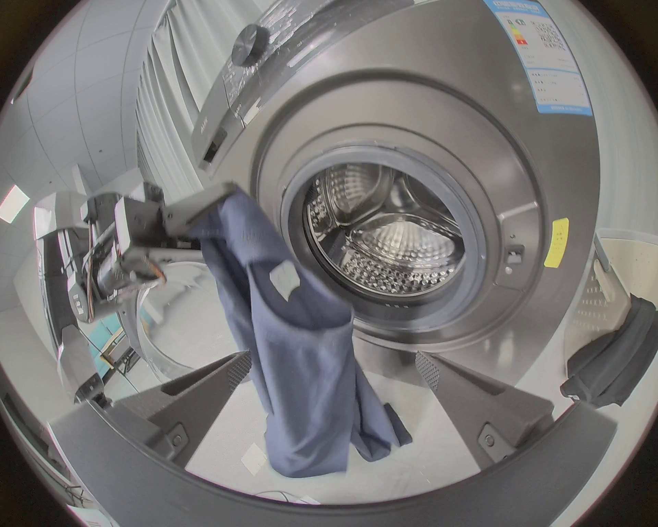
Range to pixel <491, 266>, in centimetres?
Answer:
approximately 16 centimetres
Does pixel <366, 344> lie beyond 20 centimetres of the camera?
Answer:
yes
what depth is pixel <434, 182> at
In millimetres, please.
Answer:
approximately 144 millimetres
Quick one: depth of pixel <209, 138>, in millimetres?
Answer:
approximately 236 millimetres
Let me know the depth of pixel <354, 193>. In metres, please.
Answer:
approximately 0.51 metres
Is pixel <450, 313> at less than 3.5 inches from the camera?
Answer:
no
